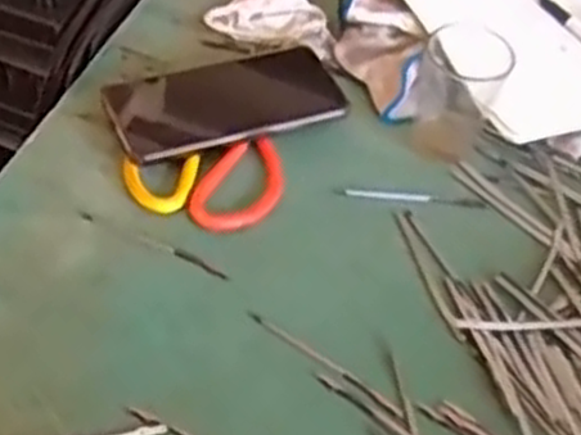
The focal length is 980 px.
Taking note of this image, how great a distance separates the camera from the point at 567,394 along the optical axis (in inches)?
22.17

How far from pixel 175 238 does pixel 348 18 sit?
0.246m

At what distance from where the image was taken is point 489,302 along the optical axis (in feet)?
1.998

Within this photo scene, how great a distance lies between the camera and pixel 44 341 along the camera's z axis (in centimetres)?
55.1

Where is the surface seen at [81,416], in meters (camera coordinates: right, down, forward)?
(-0.113, 0.108, 0.524)

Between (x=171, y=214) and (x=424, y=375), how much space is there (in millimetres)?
189

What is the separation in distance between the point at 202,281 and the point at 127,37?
0.800ft

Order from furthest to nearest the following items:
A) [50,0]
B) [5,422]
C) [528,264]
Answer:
[50,0]
[528,264]
[5,422]

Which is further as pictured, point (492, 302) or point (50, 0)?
point (50, 0)

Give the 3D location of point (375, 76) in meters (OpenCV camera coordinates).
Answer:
(0.064, -0.106, 0.738)

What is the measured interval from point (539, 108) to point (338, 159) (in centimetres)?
15.2

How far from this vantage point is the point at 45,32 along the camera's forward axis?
40.36 inches

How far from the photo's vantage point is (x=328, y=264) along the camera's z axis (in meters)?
0.616

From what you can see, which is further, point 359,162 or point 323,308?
point 359,162

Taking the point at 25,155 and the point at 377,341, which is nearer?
the point at 377,341

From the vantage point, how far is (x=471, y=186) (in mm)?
688

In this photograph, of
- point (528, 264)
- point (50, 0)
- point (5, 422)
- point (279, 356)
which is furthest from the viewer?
point (50, 0)

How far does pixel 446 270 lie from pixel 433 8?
0.821 ft

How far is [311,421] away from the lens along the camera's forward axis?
21.25 inches

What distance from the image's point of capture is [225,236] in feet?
2.052

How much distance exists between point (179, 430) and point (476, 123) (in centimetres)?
32.2

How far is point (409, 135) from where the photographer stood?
0.703 metres

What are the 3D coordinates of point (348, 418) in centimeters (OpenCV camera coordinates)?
(3.2, 11.1, 54.2)
